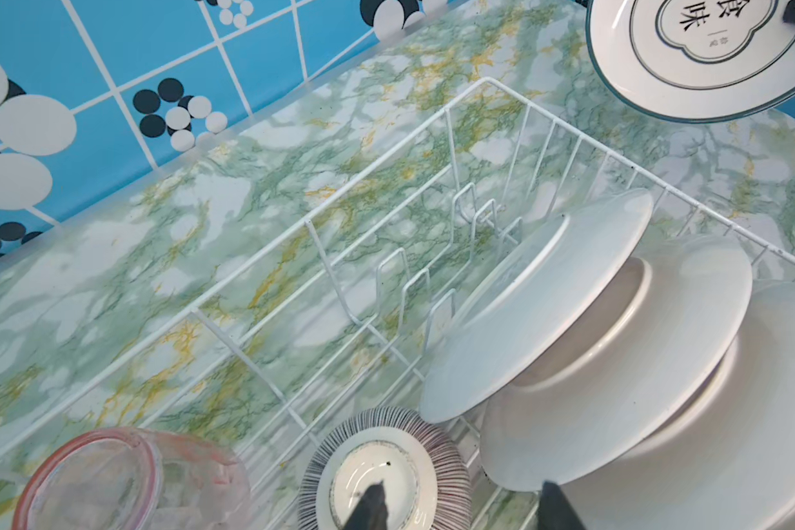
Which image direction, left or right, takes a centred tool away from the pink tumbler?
Right
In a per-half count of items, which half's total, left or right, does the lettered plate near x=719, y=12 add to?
Right
